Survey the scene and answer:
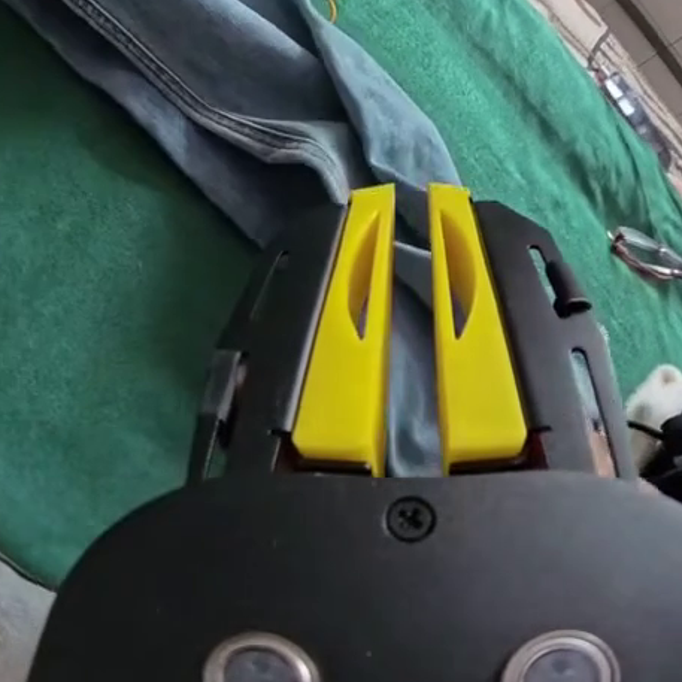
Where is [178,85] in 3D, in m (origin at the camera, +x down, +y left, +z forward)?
(-0.154, 0.114, 0.230)

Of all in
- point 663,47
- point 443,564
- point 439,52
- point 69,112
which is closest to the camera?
point 443,564

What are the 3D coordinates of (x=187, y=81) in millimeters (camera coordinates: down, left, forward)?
(-157, 108, 230)

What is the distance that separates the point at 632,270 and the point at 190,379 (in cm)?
47.7

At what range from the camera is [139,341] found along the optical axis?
0.237m

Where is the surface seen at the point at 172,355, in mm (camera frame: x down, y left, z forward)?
(13, 98, 243)

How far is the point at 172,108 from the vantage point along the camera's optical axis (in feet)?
0.772

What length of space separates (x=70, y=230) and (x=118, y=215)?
0.103 feet

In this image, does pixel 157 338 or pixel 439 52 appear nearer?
pixel 157 338

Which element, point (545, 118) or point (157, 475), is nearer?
point (157, 475)

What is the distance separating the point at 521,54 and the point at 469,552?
1.651 ft

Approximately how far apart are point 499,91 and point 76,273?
418 mm

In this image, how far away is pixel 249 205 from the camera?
256 millimetres

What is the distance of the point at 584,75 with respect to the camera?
409mm

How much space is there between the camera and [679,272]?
0.438 m

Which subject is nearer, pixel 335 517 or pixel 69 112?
pixel 335 517

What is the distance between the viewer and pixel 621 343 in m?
0.393

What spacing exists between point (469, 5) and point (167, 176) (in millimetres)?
380

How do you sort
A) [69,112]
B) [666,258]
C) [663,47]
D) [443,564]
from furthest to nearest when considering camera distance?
[663,47] > [666,258] > [69,112] > [443,564]

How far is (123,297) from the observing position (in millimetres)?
235

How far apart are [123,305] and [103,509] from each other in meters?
0.116

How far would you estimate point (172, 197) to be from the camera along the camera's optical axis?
0.814 feet

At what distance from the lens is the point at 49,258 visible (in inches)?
8.60
